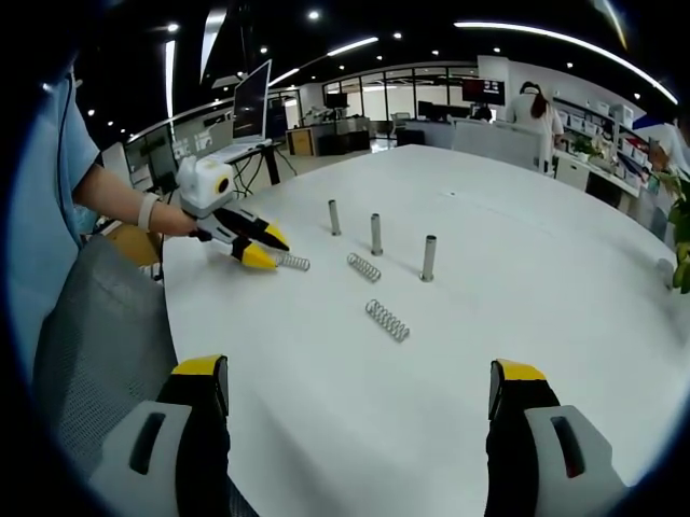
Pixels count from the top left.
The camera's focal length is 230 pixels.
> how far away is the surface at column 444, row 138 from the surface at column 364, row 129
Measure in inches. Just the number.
76.2
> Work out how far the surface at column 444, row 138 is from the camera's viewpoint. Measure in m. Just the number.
3.711
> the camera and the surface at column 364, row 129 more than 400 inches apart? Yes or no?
No
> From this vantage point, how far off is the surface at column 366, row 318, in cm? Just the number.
23.2
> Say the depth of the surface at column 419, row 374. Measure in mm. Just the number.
175
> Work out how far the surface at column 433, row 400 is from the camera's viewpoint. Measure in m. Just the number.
0.153
